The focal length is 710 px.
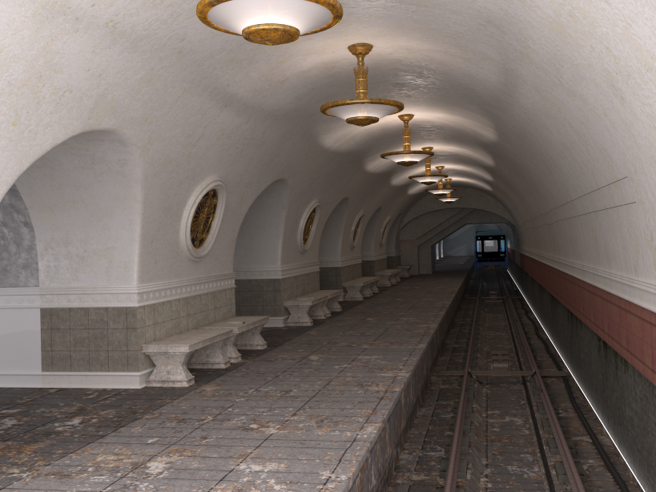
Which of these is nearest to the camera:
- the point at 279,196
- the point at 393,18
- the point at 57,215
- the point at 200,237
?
the point at 393,18

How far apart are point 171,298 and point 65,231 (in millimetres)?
1596

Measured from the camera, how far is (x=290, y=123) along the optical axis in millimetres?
10957

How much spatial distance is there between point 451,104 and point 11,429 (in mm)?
7980

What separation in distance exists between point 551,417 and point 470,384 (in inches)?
112

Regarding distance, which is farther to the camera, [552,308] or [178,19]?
[552,308]

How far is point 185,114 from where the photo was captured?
321 inches

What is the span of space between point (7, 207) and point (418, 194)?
22.5 metres

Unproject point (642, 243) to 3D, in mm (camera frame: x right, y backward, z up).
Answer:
(2891, -6413, 25)

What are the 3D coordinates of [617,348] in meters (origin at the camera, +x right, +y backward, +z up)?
(3.36, -8.16, -1.19)

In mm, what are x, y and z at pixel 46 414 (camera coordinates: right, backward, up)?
(-2875, -7411, -1720)

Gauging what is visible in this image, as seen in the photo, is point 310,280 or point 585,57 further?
point 310,280

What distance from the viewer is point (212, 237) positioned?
34.8 ft

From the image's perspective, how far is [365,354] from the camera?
414 inches

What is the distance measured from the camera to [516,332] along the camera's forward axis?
19.4m

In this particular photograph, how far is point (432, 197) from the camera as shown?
3217 cm

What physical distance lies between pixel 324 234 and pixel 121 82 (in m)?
13.9

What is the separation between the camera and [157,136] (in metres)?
7.97

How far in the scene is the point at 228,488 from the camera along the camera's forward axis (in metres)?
4.95

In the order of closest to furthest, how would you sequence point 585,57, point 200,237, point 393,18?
point 585,57, point 393,18, point 200,237

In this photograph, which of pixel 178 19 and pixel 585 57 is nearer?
pixel 585 57

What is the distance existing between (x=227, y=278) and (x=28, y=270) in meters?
3.32

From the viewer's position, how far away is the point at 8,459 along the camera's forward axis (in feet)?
19.2
